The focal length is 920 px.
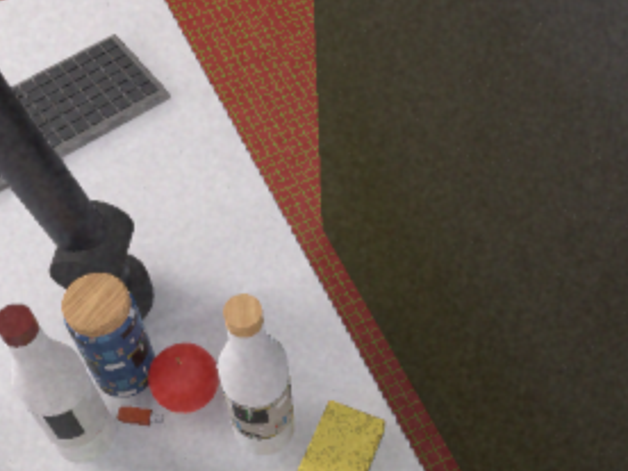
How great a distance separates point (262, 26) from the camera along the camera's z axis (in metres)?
2.425

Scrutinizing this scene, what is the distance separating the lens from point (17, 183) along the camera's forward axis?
78.3 centimetres

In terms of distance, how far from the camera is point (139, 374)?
2.940 feet

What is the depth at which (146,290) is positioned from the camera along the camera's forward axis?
3.138 ft

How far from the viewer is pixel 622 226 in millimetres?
888

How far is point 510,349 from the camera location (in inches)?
50.19

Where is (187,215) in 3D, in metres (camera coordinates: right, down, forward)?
(-0.142, -0.023, 1.048)

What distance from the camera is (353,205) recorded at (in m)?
1.750

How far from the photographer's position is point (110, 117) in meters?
1.115

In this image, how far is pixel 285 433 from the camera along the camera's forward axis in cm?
86.8

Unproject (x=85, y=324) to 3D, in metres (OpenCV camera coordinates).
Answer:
(-0.199, 0.078, 0.809)
